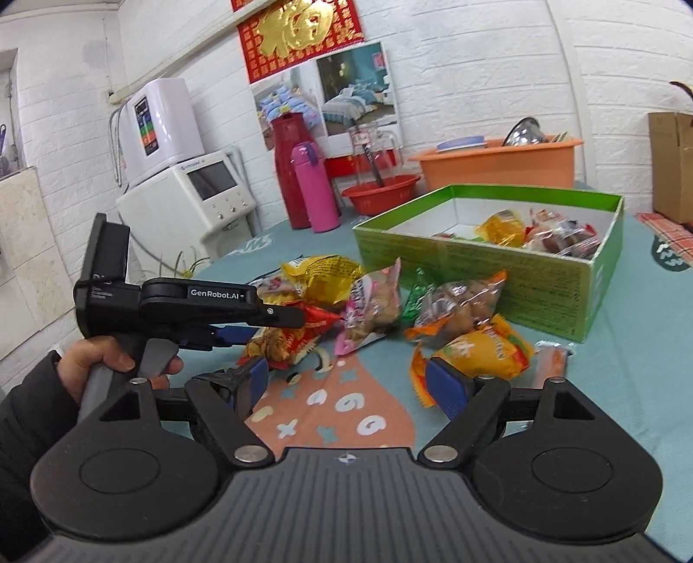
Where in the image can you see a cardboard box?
(671, 164)

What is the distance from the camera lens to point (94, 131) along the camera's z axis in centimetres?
82.8

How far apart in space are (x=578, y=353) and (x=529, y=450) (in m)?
0.194

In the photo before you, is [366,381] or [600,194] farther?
[600,194]

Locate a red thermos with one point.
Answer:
(290, 169)

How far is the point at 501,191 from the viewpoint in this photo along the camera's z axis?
409 mm

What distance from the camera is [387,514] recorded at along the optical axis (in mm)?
41

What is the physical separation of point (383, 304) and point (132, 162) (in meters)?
0.987

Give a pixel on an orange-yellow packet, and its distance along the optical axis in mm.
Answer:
(485, 351), 183 mm

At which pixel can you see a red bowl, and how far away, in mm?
[381,192], 650 mm

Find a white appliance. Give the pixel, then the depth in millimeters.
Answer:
(190, 190), 762 millimeters

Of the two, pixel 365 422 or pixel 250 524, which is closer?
pixel 250 524

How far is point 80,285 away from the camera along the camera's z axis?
16.2 cm

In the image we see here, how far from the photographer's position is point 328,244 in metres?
0.597

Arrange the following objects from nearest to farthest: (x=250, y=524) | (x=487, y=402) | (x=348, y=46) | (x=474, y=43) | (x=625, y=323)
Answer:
(x=250, y=524), (x=487, y=402), (x=625, y=323), (x=474, y=43), (x=348, y=46)

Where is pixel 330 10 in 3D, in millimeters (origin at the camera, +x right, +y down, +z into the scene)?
(-47, -689, 607)

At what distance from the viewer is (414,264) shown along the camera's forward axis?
32.2cm

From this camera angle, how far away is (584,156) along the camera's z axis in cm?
57.1

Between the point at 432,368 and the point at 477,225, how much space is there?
1.316 feet

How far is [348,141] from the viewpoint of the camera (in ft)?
2.500

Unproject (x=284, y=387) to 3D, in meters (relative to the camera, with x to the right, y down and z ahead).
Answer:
(-0.055, 0.090, 0.258)

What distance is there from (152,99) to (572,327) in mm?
1028

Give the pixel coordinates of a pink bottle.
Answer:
(314, 190)
